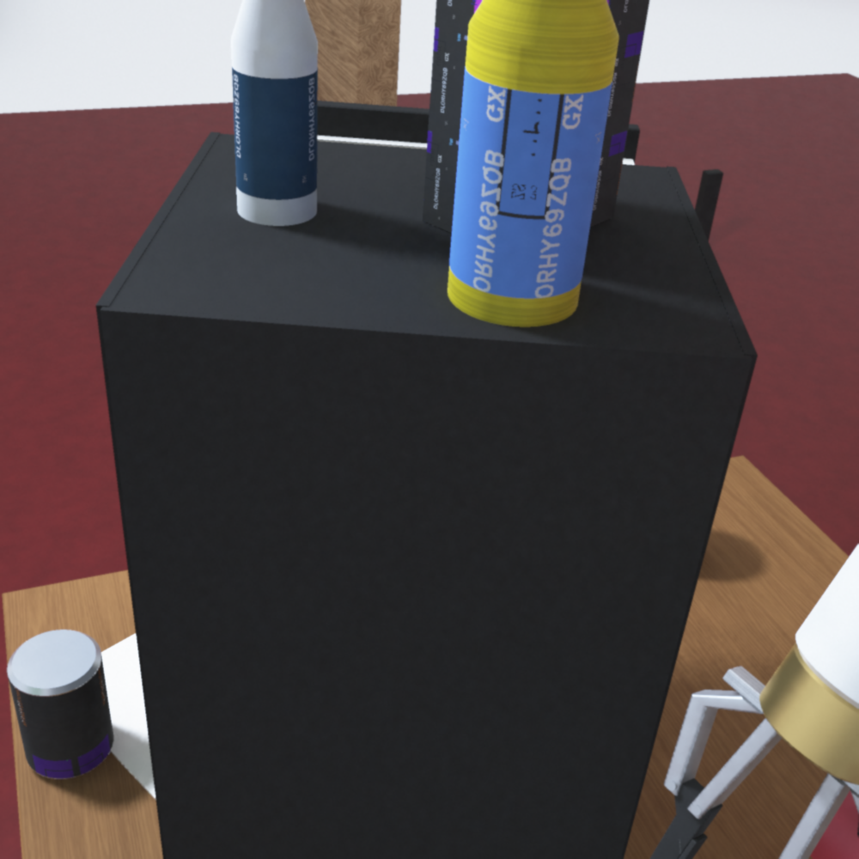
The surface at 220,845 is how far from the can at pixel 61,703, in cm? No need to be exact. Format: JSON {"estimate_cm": 22}
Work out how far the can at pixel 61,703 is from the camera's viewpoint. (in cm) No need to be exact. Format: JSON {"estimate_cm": 86}
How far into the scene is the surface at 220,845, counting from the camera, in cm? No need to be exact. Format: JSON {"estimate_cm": 71}
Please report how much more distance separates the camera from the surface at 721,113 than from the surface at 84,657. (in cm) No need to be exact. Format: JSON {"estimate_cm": 459}
